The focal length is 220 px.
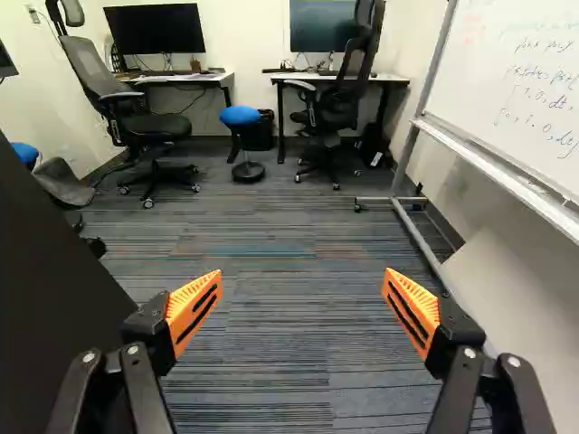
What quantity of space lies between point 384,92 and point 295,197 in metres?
1.599

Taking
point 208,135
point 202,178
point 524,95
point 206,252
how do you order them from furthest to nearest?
point 208,135 > point 202,178 > point 206,252 > point 524,95

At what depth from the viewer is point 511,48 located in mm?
704

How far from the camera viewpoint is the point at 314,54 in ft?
7.096

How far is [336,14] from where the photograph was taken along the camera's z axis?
1848mm

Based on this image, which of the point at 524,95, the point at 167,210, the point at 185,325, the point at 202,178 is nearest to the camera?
the point at 185,325

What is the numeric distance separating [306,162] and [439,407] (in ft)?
7.953

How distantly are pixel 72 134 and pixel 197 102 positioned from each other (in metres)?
1.237

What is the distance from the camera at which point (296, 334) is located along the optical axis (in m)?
0.985

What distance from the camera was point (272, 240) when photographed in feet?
4.790

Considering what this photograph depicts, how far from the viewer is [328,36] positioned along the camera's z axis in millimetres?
1959

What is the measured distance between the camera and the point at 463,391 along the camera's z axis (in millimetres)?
85

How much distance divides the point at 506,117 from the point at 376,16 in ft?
3.768

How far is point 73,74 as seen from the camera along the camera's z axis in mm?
1829

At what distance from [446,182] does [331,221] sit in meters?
0.835

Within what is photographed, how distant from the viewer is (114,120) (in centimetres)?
134.8

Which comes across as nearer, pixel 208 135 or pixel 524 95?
pixel 524 95

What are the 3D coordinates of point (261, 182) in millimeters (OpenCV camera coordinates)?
(-349, -426, 2079)

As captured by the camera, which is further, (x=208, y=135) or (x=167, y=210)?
(x=208, y=135)

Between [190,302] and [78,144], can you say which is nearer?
[190,302]

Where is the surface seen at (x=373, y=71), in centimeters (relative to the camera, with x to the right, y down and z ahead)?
(81.8, -166.0, 229.1)

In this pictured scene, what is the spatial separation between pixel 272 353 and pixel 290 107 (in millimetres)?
2540

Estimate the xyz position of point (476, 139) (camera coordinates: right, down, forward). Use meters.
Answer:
(0.729, -0.352, 0.859)
